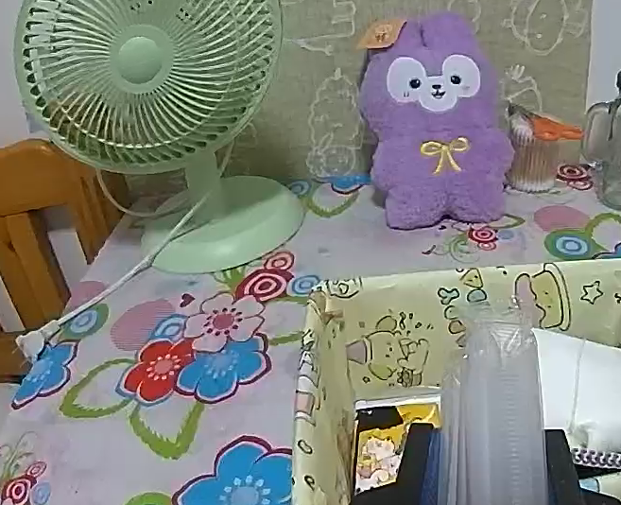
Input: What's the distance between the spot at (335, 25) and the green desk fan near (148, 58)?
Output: 264 millimetres
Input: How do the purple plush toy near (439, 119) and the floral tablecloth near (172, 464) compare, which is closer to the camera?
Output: the floral tablecloth
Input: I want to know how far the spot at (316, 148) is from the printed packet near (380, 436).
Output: 424 millimetres
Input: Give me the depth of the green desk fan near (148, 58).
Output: 395 millimetres
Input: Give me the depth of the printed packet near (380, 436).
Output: 304 millimetres
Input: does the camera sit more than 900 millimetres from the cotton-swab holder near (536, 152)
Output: no
